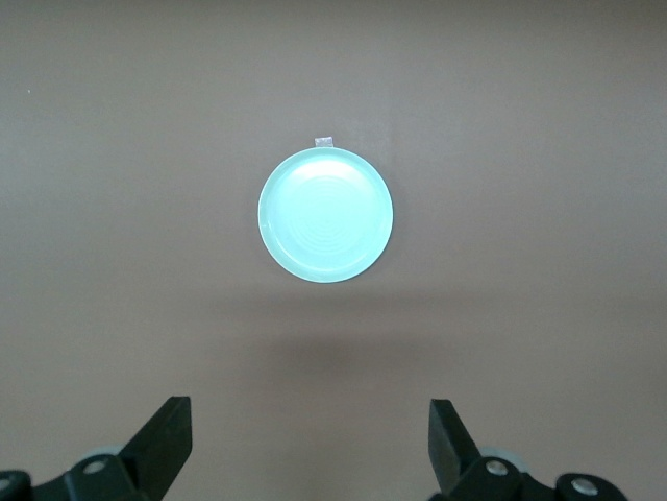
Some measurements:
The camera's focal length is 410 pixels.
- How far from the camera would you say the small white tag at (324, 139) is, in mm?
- About 557mm
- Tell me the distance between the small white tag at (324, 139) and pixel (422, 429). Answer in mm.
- About 447mm
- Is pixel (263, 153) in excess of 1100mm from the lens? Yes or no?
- No
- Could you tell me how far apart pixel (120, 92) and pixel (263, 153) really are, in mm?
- About 218mm
